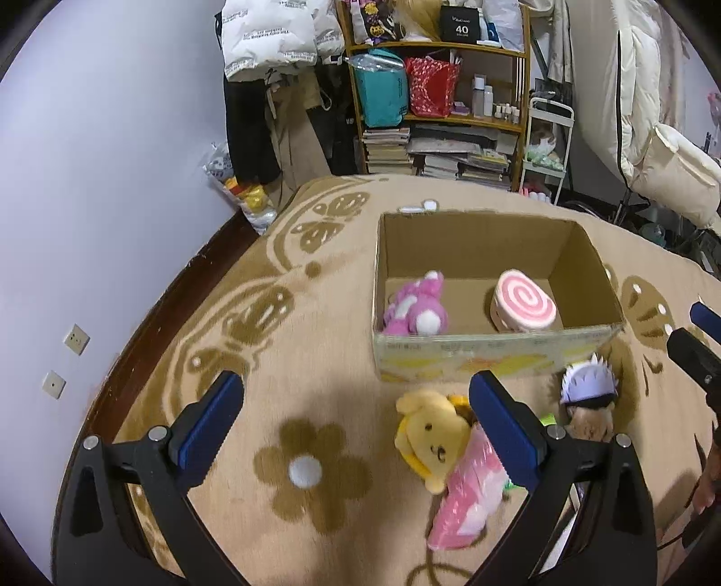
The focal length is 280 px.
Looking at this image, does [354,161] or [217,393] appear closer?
[217,393]

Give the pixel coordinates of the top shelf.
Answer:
(433, 45)

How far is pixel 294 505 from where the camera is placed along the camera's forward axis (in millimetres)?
203

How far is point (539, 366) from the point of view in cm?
23.5

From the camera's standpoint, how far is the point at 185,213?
3.207 feet

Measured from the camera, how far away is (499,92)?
85.4 cm

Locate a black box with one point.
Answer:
[460,23]

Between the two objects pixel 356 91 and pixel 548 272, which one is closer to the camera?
pixel 548 272

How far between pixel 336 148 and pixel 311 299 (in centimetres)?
99.8

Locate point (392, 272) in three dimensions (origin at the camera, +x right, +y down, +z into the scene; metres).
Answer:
(0.045, -0.028, 0.351)

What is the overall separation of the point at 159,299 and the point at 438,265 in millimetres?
1122

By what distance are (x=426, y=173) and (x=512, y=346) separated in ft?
3.549

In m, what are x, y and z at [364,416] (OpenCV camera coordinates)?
(0.008, 0.124, 0.264)

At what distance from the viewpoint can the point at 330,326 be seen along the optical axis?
0.337 meters

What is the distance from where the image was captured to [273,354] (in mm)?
322

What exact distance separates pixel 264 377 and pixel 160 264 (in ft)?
3.160

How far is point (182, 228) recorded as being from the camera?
990 mm

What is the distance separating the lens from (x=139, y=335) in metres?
0.860

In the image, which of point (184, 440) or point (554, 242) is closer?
point (184, 440)
